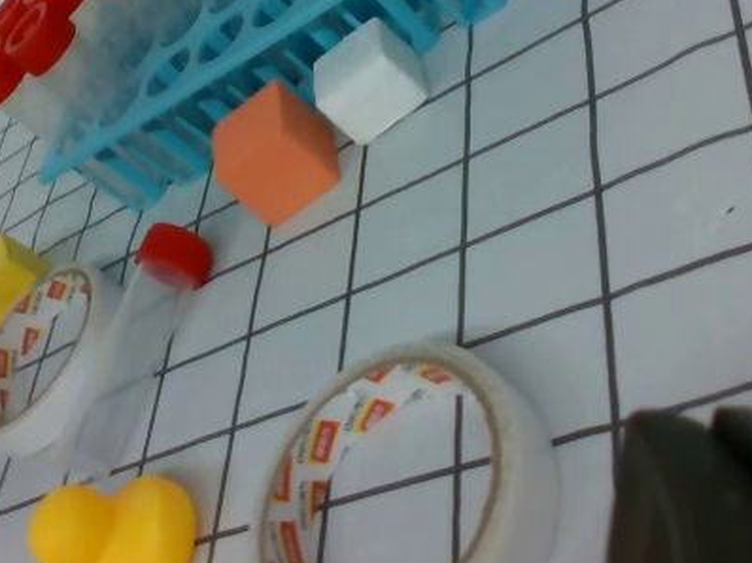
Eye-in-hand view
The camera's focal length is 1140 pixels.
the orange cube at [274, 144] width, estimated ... 1.8in
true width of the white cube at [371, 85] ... 1.6in
